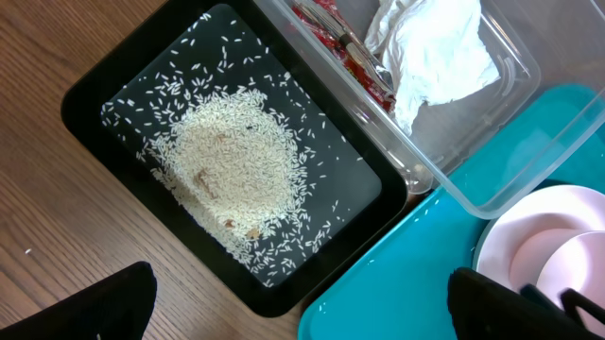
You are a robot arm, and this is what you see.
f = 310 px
Describe the move, relative to the hand, that would put the fingertips at the black tray at 125,65. [metres] Digits only. Use signs: + is right and down and forward.
-0.159, -0.037, 0.215
